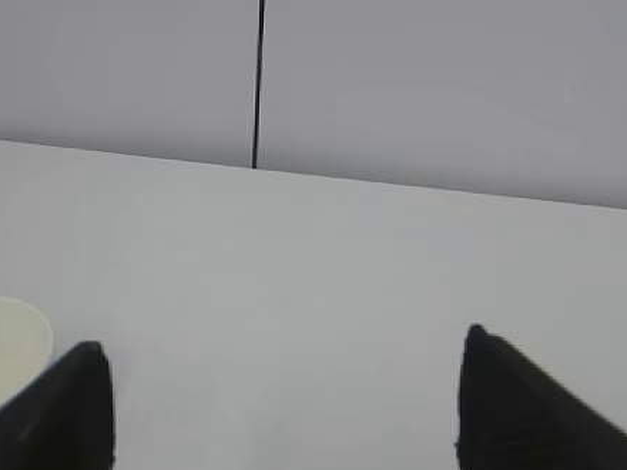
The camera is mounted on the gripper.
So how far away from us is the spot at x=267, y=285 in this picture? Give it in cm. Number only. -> 47.8
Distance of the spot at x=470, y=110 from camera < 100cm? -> yes
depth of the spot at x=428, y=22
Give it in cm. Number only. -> 55.8
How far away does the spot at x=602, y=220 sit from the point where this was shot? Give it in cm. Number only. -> 58.9
